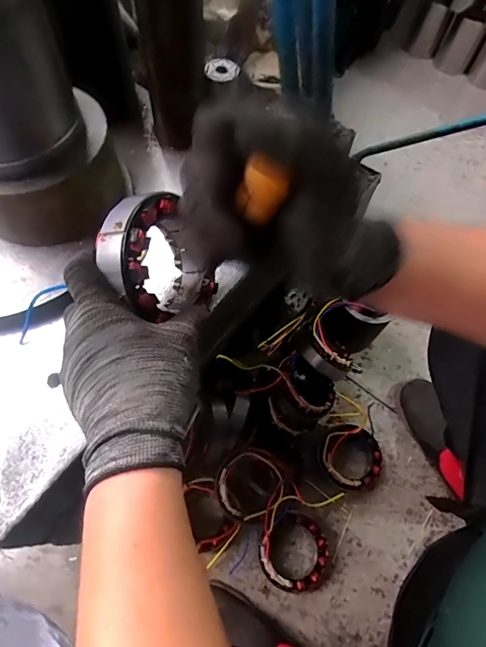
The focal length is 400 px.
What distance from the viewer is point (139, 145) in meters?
0.479

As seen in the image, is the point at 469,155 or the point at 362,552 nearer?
the point at 362,552

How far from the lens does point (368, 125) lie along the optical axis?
4.539 ft

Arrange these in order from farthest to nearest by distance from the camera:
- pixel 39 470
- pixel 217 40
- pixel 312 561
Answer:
pixel 312 561 > pixel 217 40 > pixel 39 470

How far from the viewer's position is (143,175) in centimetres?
46.6

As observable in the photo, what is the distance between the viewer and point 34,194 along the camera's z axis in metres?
0.329

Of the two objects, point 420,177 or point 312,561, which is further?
point 420,177

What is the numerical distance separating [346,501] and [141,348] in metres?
0.613

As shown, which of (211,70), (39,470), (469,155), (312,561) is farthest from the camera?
(469,155)

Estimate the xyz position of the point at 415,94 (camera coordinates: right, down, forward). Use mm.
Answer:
(548, -729, 1281)

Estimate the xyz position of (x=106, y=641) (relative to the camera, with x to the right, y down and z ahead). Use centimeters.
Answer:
(-6.3, 14.7, 18.6)

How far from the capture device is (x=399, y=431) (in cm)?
78.6

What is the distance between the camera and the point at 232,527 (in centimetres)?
66.8

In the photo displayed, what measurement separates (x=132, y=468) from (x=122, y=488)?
11 millimetres

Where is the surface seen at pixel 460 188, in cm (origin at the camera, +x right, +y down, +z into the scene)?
(61.6, -38.2, 113.8)

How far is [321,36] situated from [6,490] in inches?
22.44

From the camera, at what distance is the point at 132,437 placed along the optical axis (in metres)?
0.231

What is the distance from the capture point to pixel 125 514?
8.23 inches

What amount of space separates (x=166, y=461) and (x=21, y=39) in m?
0.305

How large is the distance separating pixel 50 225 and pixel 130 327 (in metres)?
0.156

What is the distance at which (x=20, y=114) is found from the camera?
30.6 centimetres

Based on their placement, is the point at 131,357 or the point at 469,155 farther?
the point at 469,155

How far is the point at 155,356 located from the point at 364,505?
62.3 centimetres
